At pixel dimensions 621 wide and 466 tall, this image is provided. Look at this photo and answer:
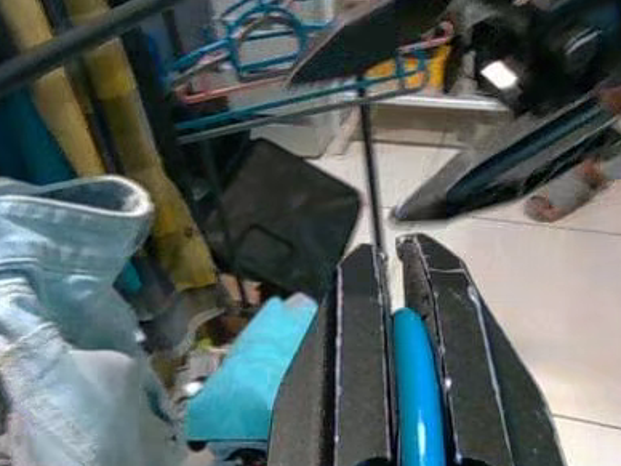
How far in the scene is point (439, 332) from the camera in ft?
0.27

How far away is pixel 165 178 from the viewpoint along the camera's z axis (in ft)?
1.85

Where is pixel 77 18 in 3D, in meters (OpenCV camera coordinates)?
(-0.171, -0.158, 0.474)

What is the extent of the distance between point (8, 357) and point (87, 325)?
0.07 metres

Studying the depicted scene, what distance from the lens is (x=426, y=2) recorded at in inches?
9.37

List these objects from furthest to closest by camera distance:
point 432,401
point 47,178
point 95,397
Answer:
point 47,178, point 95,397, point 432,401

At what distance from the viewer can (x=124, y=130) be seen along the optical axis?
522 millimetres

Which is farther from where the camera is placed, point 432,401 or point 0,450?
point 0,450

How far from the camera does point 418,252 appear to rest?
0.10 metres

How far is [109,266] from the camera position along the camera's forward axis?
0.39 m

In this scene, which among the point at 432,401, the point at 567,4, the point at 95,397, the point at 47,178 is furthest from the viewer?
the point at 47,178

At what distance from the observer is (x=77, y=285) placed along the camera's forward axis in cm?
37.8

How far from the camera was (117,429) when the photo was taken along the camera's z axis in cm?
34.9

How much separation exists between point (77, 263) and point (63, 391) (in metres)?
0.08

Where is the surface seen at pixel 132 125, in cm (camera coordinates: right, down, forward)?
(-14.3, -8.7, 52.4)

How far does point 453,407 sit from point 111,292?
0.36 metres

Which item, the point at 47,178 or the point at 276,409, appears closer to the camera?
the point at 276,409

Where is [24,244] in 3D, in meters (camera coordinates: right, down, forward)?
(-0.150, 0.005, 0.351)

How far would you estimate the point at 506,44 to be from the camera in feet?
0.66

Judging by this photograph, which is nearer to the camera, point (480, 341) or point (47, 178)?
point (480, 341)

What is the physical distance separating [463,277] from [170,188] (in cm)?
50.1

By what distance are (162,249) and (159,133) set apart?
0.11 m
